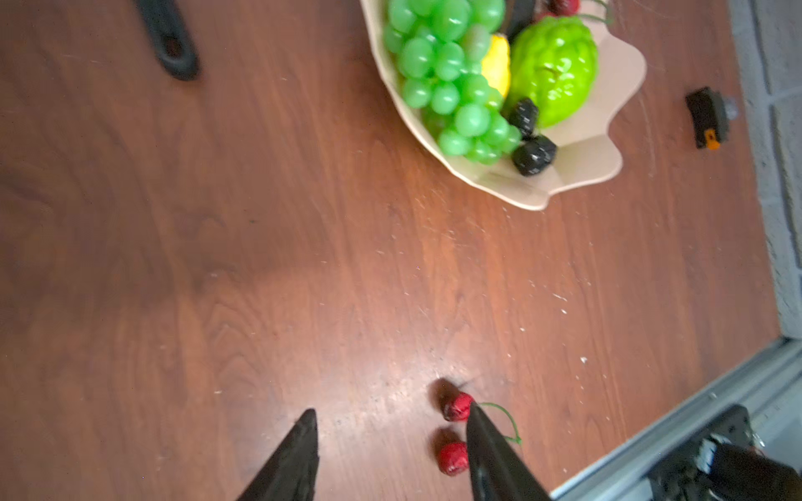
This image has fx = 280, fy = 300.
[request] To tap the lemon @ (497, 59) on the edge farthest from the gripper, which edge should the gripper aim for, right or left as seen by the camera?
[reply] right
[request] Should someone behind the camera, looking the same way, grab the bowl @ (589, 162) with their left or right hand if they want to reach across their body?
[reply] left
